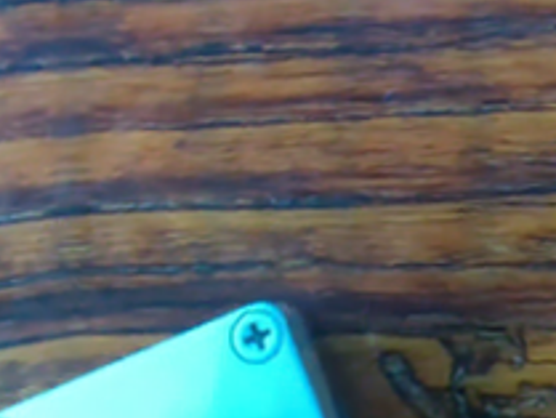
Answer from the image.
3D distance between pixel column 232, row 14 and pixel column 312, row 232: 7.3 cm
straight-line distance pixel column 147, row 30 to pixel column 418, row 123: 9.0 cm
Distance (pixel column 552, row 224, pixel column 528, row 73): 4.8 cm
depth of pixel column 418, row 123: 37.2 cm
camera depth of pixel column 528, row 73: 36.8 cm
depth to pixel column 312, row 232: 37.6 cm
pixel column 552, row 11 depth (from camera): 36.7 cm
